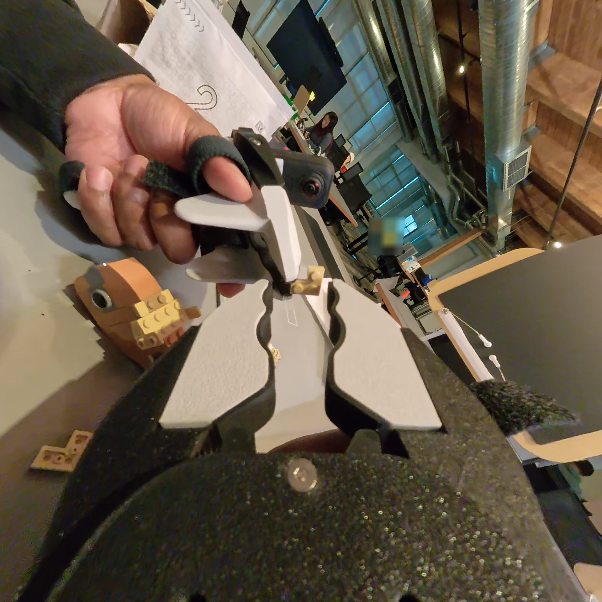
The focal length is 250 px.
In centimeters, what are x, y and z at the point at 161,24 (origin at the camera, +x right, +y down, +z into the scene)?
(-15.9, -31.4, 28.7)

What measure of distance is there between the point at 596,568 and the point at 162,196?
203.6 cm

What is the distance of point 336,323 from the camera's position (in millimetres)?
101

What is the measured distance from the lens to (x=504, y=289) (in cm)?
48.8

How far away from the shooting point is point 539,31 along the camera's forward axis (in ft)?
9.324

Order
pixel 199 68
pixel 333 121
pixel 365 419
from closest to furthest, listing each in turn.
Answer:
pixel 365 419, pixel 199 68, pixel 333 121

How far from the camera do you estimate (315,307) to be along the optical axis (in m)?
0.402

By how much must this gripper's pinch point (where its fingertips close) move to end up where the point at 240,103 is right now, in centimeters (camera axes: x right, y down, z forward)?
(-7.8, -24.3, 18.0)

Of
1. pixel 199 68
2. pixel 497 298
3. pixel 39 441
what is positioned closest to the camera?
pixel 39 441

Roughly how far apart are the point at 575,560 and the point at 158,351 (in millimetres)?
2555

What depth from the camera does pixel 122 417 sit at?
6.3cm

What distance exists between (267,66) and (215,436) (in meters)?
6.156

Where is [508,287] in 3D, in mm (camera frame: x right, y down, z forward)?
(400, -27, 486)

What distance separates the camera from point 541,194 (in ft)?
14.253

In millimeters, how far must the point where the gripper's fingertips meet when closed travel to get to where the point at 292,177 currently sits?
135

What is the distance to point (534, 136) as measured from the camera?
3797 millimetres

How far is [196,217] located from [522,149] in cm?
483.3

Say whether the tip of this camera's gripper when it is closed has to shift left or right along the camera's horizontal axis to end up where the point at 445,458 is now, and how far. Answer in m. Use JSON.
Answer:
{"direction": "right", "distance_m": 0.032}

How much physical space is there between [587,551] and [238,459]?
258.5 cm

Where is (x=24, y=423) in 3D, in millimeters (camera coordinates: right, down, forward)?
(-123, 55, 113)

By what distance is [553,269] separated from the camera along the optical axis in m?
0.473

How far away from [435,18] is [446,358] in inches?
206.16

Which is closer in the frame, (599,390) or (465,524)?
(465,524)

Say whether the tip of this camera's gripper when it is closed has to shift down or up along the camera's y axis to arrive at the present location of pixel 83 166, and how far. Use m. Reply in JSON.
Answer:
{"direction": "up", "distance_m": 0.072}

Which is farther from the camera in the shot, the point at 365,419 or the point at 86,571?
the point at 365,419

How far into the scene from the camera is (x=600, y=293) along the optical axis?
434 millimetres

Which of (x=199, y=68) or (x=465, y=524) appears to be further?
(x=199, y=68)
